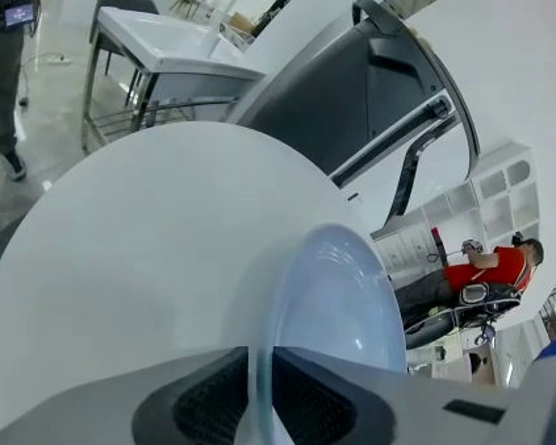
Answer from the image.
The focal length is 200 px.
- point <380, 225> distance from lens: 0.79 m
- point <339, 128>-point <205, 152> closer to camera: point <205, 152>
- point <104, 321> z-depth: 0.07 m
- point <243, 120> → point <167, 88> length: 0.59 m
